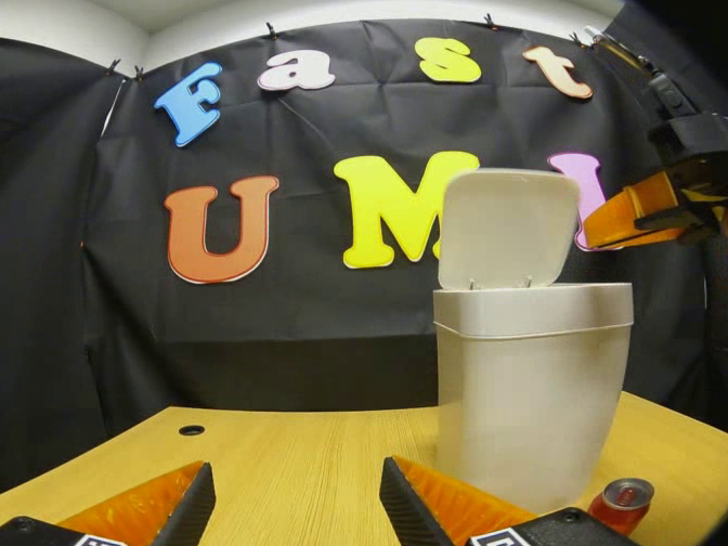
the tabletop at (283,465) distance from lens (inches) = 16.1
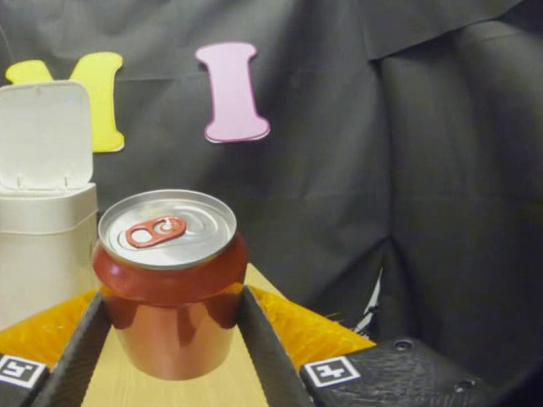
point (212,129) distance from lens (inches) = 29.2
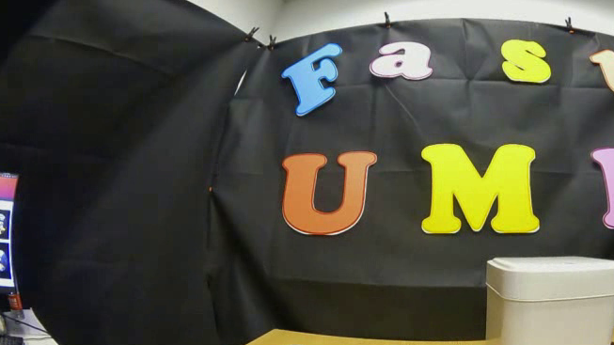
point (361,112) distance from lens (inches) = 37.4
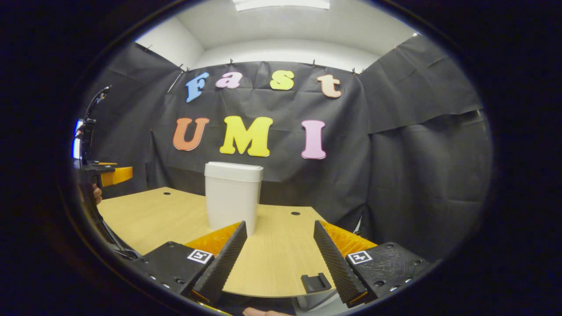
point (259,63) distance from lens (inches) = 38.6
